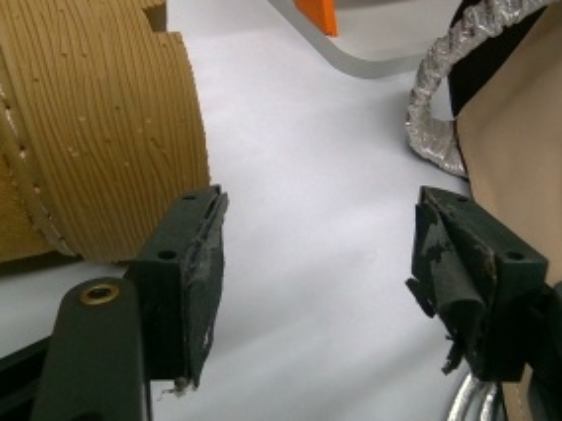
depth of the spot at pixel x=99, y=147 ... 10 centimeters
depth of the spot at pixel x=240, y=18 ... 27 centimeters
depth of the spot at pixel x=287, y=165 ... 20 centimeters
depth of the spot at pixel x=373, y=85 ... 25 centimeters
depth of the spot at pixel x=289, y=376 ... 14 centimeters
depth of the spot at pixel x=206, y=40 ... 25 centimeters
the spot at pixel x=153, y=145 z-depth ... 10 centimeters
